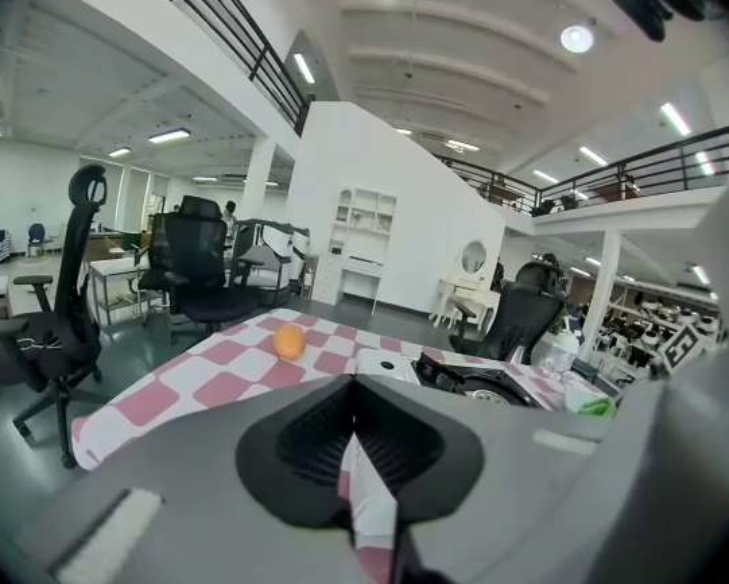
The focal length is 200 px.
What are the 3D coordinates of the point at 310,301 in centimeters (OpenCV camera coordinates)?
(-81.7, 14.8, 301.1)

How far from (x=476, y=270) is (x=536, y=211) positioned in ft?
10.743

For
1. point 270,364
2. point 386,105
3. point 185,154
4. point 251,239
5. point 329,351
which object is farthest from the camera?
point 386,105

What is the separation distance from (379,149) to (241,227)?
2528 mm

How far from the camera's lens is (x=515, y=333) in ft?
3.718

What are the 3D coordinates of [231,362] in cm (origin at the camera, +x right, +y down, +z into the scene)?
(-24.7, 13.5, 32.9)

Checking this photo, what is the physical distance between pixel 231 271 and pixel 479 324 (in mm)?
3887

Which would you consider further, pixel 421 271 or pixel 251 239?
pixel 421 271

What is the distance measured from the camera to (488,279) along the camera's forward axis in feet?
10.817

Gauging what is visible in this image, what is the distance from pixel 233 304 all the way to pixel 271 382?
118.0 cm

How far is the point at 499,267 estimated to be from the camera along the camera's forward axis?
4617 millimetres

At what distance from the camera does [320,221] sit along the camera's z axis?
129.31 inches

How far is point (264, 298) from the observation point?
88.64 inches

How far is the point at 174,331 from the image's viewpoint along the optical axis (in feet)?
3.912

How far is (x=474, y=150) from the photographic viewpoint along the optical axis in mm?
6018

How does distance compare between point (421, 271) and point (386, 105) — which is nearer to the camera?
point (421, 271)

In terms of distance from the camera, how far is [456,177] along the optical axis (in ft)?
9.702

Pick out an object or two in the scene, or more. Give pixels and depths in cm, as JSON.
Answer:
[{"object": "stove", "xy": [476, 378], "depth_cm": 31.5}]
